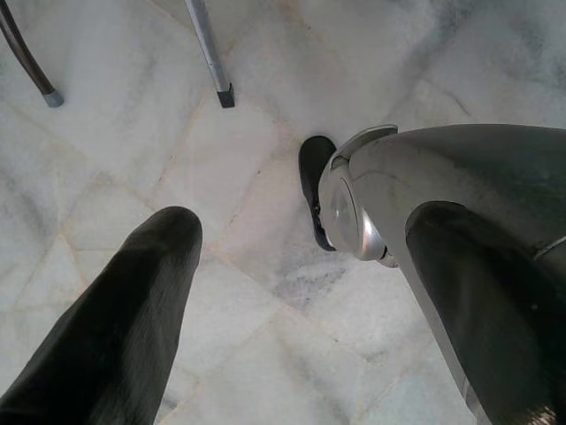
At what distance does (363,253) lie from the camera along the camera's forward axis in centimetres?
30.4

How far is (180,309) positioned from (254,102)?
54.3cm

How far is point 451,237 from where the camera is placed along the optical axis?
8.2 cm

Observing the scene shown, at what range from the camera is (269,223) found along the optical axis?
614mm

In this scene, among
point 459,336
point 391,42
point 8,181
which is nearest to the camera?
point 459,336

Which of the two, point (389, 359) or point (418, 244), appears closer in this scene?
point (418, 244)

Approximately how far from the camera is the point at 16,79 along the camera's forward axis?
60.4 cm

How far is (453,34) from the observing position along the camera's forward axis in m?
0.559

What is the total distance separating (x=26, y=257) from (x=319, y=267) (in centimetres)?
54.3

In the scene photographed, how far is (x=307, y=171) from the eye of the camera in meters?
0.579

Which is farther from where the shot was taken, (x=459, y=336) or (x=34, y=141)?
(x=34, y=141)

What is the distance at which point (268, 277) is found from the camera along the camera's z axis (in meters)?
0.628

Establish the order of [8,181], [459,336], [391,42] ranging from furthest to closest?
[8,181]
[391,42]
[459,336]

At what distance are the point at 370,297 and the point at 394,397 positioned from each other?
0.201m

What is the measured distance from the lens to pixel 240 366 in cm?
65.3

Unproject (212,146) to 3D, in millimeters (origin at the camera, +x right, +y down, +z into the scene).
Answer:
(-121, -114, 600)

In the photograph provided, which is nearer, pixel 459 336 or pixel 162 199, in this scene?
pixel 459 336

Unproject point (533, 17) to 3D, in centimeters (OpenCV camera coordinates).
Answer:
(39.1, -30.8, 55.0)

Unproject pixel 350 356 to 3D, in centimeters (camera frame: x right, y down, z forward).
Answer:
(12.1, 25.9, 64.0)

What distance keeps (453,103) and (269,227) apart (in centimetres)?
36.7

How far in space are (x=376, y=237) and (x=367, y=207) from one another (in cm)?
7.3

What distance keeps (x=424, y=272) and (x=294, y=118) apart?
1.723 ft

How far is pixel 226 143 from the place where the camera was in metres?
0.598
